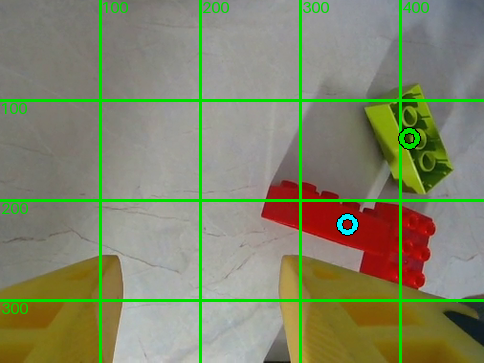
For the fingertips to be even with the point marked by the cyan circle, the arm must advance 8.9 cm.
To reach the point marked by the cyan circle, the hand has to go right.
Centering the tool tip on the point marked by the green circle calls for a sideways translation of 13.3 cm right.
